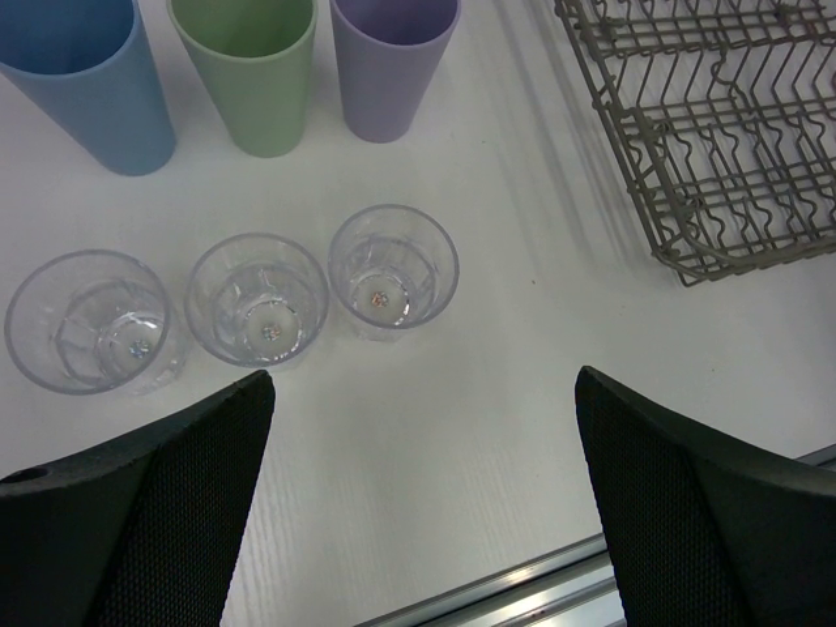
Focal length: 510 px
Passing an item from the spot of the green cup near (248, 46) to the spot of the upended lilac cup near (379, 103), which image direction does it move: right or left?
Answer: Right.
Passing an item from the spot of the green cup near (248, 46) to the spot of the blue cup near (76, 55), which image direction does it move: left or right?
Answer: Left.
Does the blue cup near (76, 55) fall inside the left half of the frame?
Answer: Yes.
